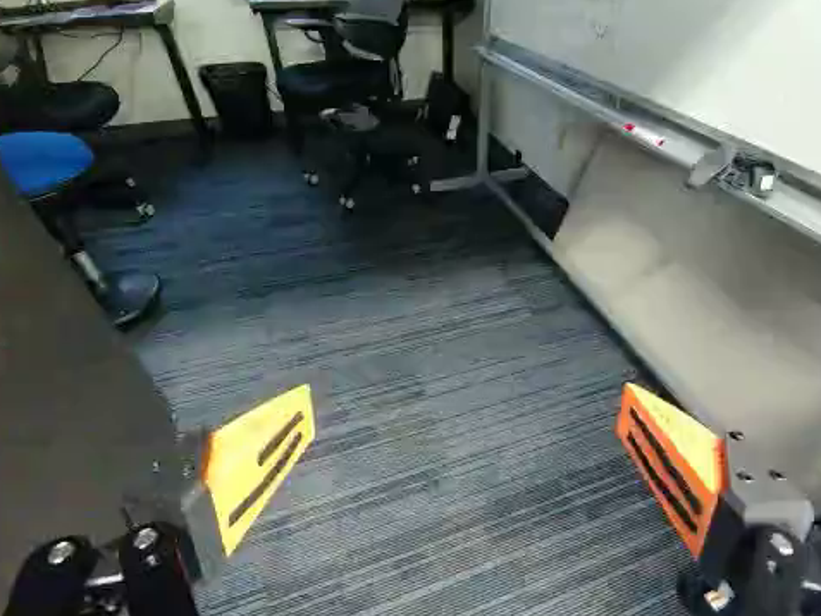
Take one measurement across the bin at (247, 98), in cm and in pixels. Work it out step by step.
True size ≈ 31.9 cm
Endpoints: (213, 104), (267, 96)
Size in pixels = √((267 − 213)² + (104 − 96)²) = 55 px
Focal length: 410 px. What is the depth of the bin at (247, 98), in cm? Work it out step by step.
Depth = focal length × true size / size in pixels = 410 × 31.9 / 55 = 237.8 cm
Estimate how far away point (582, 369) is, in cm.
129.0
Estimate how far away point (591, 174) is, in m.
1.480
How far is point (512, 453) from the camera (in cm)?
107.0
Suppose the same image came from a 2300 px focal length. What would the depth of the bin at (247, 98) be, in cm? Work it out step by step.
Depth = focal length × true size / size in pixels = 2300 × 31.9 / 55 = 1334.0 cm
